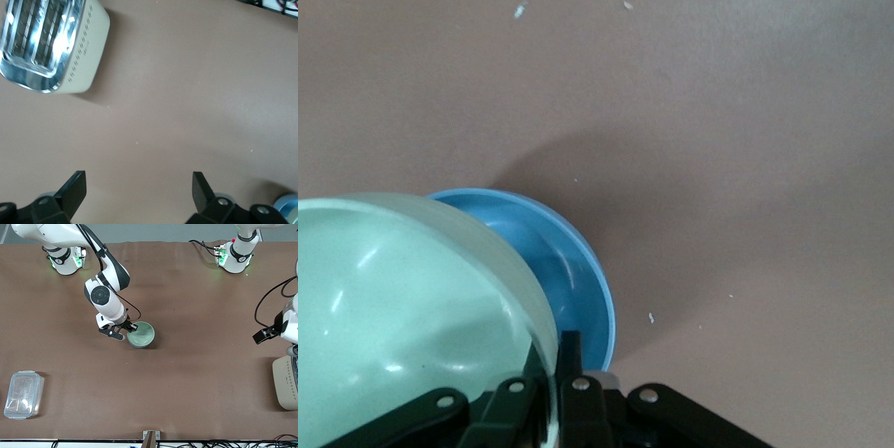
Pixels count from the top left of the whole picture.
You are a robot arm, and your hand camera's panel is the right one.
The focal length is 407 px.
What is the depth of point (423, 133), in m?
0.236
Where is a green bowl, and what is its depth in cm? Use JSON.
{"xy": [383, 318], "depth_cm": 17.8}
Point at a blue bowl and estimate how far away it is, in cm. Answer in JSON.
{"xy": [561, 256], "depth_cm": 22.0}
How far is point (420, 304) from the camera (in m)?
0.179
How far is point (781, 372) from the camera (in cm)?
23.3
